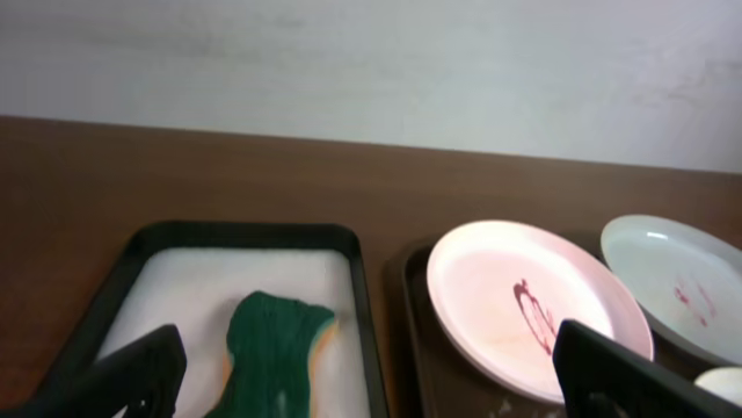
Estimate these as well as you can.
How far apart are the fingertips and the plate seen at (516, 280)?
300 mm
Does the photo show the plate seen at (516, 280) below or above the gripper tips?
above
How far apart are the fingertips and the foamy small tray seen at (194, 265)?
277 mm
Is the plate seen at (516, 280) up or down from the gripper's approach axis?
down
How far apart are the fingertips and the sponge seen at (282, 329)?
177 mm
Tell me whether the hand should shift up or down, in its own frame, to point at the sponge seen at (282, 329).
down
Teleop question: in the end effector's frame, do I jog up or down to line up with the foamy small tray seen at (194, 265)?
down
